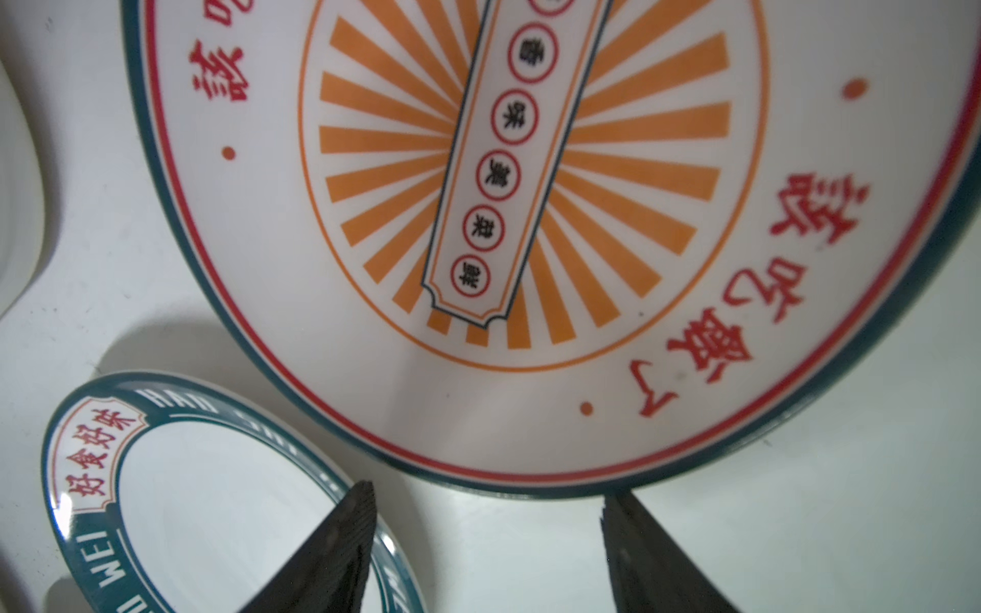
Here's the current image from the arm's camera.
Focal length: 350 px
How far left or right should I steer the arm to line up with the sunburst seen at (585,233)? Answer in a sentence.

Lining my fingers up with the sunburst seen at (585,233) takes a sideways move of 2.5 centimeters to the right.

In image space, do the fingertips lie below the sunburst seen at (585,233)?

Yes.

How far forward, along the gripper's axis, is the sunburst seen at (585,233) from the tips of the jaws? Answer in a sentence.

The along-axis distance from the fingertips to the sunburst seen at (585,233) works out to 2.2 centimeters.

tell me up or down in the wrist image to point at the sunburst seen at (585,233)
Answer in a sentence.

To be aimed dead at the sunburst seen at (585,233), I should move in my camera view up.

